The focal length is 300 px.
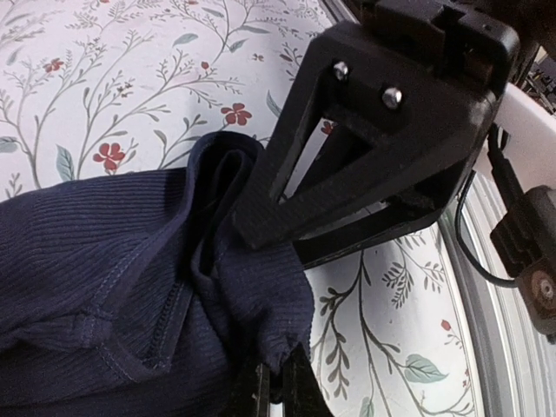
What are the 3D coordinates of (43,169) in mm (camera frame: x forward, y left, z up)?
(104, 105, 15)

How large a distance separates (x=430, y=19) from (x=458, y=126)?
37mm

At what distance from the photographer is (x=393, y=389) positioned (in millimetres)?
111

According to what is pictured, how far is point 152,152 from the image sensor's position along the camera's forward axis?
13.0cm

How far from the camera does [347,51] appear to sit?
0.09 m

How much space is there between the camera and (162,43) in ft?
0.57

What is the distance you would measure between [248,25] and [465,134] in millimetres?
220

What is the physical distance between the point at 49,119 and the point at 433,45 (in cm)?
16.9

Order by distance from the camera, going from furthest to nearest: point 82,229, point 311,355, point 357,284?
point 357,284 → point 311,355 → point 82,229

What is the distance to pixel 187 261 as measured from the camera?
10.3cm

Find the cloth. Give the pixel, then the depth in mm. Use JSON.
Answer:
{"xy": [130, 261], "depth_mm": 86}

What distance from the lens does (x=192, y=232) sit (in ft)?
0.35

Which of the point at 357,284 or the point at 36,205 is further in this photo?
the point at 357,284

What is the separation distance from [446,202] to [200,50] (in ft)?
0.58

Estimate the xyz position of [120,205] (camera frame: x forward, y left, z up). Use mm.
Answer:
(98, 57, 0)

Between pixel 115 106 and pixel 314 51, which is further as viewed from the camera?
pixel 115 106

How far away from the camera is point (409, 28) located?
0.08 m

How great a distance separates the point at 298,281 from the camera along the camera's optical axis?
95 mm
